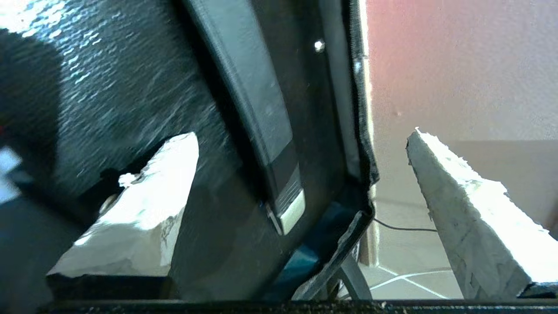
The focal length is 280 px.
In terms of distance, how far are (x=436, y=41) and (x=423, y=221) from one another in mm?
337

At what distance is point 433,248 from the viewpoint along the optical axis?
55.1 centimetres

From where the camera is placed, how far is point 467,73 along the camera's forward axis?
34.1 centimetres

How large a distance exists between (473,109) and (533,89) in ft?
0.20

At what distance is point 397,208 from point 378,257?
200mm

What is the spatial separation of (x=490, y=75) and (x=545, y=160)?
5.02 inches

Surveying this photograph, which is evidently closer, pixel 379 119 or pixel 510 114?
pixel 510 114

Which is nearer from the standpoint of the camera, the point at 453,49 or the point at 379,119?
the point at 453,49

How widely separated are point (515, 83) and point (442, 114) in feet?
0.29

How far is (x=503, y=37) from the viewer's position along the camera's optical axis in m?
0.30

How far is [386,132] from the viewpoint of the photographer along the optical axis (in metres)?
0.47

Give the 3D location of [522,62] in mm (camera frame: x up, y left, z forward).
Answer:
(104, -260, 302)

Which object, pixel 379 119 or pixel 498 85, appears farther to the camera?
pixel 379 119

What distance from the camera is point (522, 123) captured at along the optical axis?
33.4 cm

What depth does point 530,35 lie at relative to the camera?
0.28 meters

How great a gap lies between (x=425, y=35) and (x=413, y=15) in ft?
0.10

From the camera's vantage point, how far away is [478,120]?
364 mm

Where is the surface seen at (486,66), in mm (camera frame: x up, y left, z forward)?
(107, -238, 325)

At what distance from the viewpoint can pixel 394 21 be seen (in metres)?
0.36

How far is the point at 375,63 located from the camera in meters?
0.41

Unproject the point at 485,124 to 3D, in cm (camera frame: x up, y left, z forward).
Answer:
(4.3, -26.4, 36.1)
